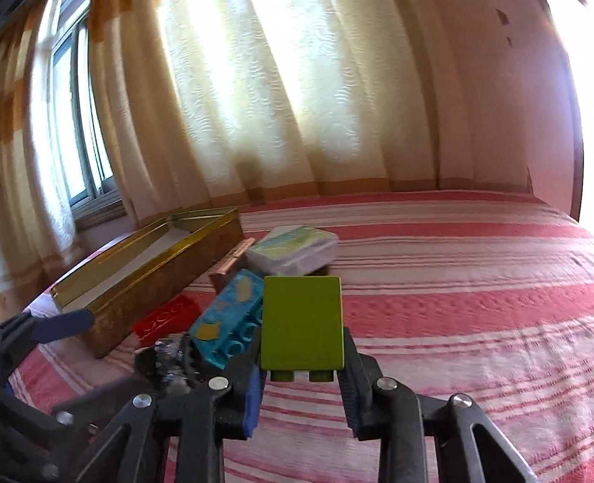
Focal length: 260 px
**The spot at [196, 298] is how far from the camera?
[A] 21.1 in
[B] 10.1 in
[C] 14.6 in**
B

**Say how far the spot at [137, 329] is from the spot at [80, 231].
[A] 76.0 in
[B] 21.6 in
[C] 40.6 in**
C

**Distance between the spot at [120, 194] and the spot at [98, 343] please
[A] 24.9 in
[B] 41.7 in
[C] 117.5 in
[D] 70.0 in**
A

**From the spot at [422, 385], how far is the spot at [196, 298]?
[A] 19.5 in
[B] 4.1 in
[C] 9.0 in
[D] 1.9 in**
C

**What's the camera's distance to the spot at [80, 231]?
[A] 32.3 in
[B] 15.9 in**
A

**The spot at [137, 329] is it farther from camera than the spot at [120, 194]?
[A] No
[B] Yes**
A

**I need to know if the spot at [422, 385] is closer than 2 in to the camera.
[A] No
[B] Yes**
A

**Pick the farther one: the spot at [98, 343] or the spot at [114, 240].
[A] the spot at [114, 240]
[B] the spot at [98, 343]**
A

